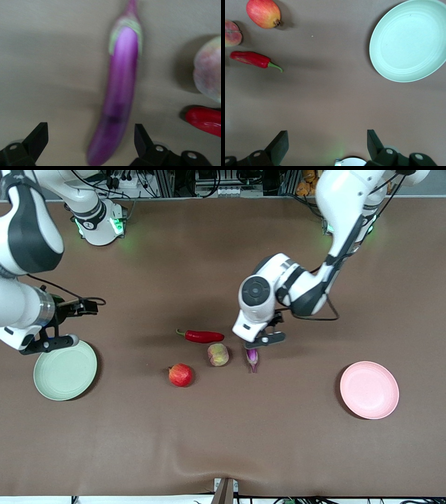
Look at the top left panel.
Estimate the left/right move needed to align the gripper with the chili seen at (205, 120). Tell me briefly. 148 millimetres to the right to line up with the chili seen at (205, 120).
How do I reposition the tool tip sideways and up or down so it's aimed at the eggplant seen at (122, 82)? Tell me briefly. Just 37 millimetres to the right and 53 millimetres up.
